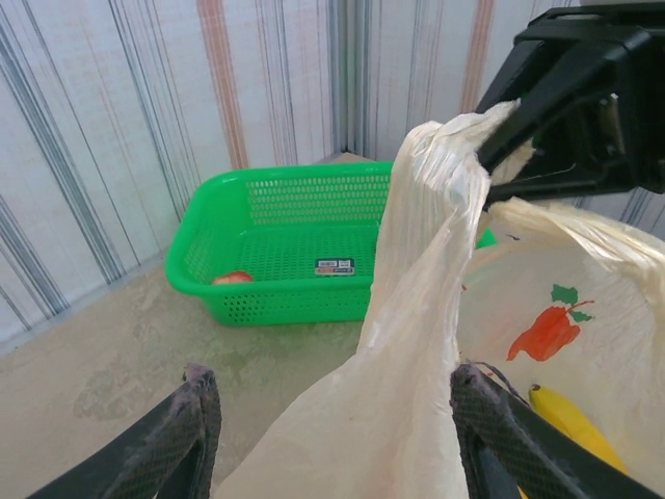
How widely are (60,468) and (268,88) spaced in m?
0.605

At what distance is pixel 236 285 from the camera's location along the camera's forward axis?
416 mm

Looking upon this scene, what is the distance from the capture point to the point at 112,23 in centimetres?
48.5

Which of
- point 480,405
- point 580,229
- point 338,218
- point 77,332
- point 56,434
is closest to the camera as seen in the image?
point 480,405

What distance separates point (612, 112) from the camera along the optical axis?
0.160 meters

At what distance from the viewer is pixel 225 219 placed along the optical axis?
60.7 cm

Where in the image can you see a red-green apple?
[231, 278]

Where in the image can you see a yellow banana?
(566, 418)

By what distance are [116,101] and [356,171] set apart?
0.337 metres

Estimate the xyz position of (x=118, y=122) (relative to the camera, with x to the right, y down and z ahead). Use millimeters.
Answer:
(-277, -165, 532)

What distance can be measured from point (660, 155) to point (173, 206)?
24.15 inches

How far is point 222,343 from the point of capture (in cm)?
47.9

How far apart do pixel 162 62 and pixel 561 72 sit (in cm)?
53.5

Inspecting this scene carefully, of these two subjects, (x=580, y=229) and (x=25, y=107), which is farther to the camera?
(x=25, y=107)

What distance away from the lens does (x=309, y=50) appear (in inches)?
29.52

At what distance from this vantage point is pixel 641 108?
0.152m

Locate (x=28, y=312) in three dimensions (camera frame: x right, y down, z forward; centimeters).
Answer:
(-39.3, 8.6, 52.5)

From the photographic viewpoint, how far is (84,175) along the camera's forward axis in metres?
0.521

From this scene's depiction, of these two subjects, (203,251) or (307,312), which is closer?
(307,312)
